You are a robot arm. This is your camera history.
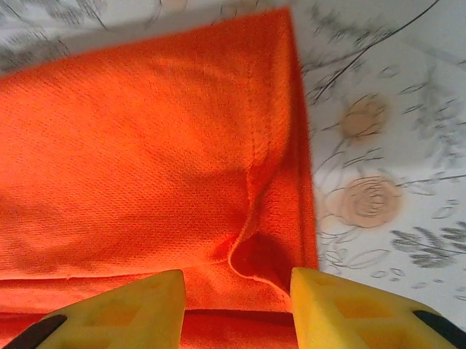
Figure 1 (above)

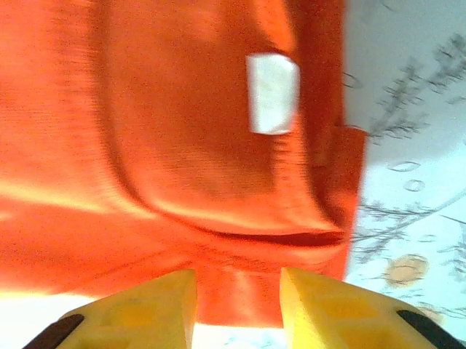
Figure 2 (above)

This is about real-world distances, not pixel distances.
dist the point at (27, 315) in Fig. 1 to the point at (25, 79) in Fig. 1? 12.8 centimetres
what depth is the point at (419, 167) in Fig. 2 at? 12.3 centimetres
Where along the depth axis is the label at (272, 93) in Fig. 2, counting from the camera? 9.5 centimetres
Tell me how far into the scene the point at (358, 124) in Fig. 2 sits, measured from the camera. 11.8 centimetres
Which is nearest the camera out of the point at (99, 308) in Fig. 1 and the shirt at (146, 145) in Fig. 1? the point at (99, 308) in Fig. 1
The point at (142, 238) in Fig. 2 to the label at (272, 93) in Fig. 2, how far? 8.2 centimetres
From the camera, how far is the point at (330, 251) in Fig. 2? 12.0 centimetres
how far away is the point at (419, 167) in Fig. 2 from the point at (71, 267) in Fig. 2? 16.4 centimetres
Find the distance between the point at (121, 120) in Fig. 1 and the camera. 11.9 centimetres
